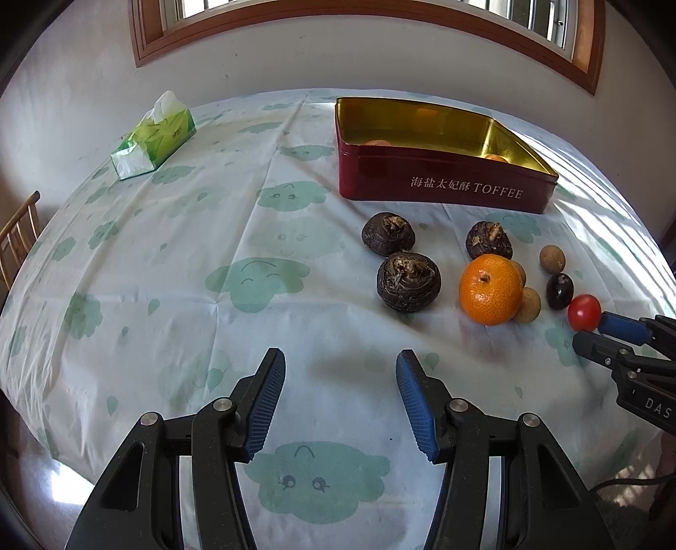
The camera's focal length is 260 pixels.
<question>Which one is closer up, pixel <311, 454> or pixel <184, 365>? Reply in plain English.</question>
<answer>Weighing pixel <311, 454> against pixel <184, 365> for camera distance, the nearer is pixel <311, 454>.</answer>
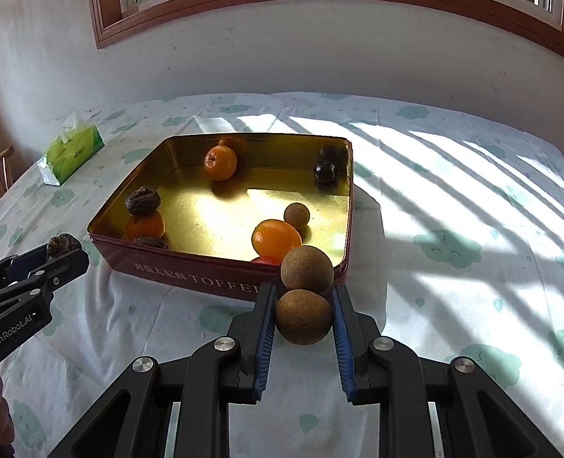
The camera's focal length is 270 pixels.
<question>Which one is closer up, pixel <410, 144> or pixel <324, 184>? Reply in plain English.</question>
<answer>Weighing pixel <410, 144> against pixel <324, 184> for camera distance, the nearer is pixel <324, 184>.</answer>
